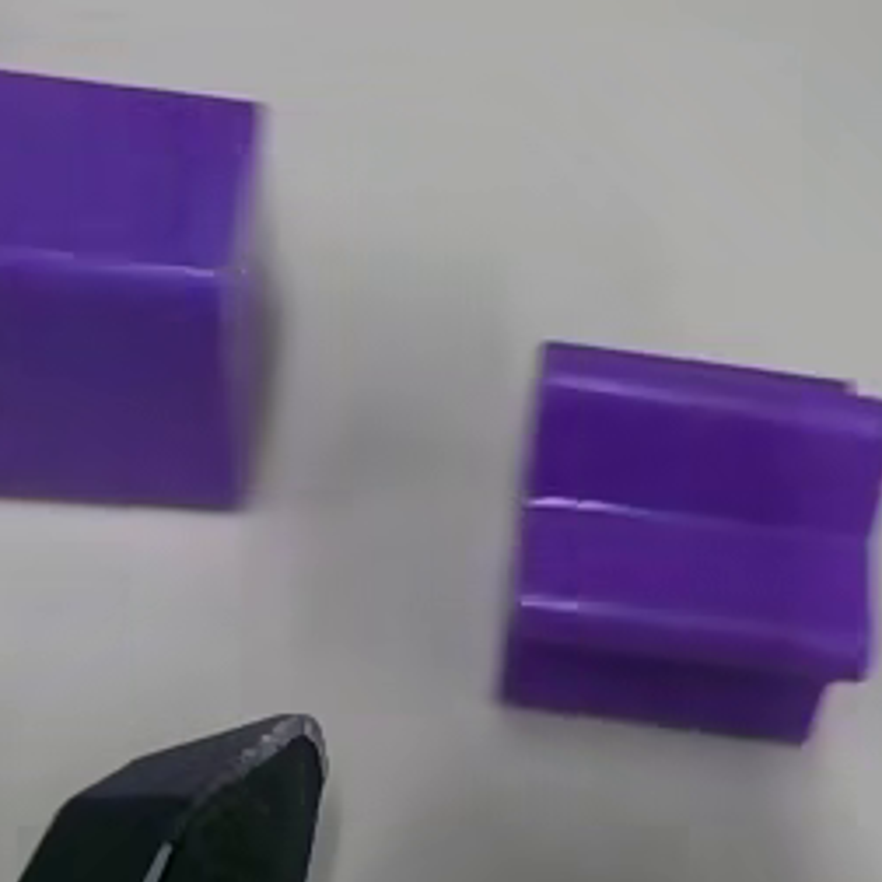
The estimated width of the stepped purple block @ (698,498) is 3.1 cm.
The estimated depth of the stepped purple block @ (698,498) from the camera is 12.1 cm.
